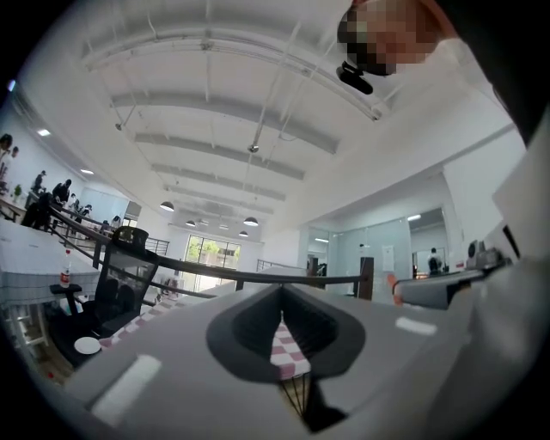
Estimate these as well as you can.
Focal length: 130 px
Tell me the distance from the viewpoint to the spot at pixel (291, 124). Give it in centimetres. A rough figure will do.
Around 226 centimetres

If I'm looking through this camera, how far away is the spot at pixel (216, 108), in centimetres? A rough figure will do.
Around 184 centimetres

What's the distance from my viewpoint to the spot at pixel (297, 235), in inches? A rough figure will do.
Around 160 inches

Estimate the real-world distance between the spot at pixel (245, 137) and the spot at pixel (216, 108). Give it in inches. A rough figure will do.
Around 38 inches

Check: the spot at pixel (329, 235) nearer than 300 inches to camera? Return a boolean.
True

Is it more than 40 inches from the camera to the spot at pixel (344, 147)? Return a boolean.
True

